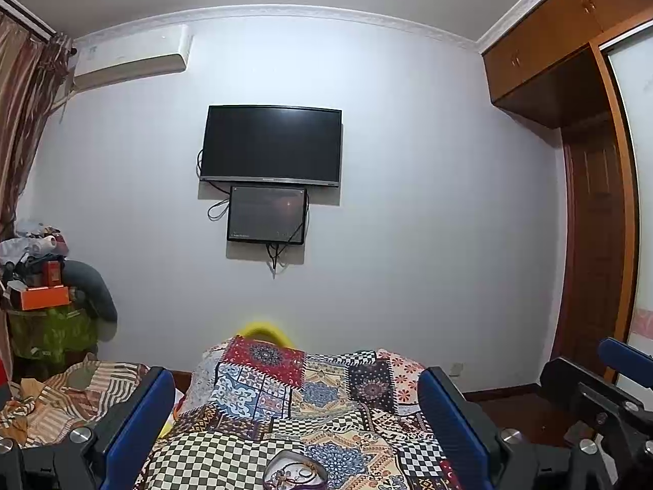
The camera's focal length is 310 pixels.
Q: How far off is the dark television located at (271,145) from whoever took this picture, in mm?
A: It's roughly 1503 millimetres from the lens.
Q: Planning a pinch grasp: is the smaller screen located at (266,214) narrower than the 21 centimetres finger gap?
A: no
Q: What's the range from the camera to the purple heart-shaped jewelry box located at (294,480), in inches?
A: The depth is 16.1 inches.
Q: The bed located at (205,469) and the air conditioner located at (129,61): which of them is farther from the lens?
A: The air conditioner, I'd say.
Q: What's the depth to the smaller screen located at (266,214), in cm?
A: Somewhere near 154.6 centimetres.
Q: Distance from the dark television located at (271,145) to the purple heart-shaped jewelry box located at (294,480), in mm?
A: Roughly 1499 millimetres in a straight line.
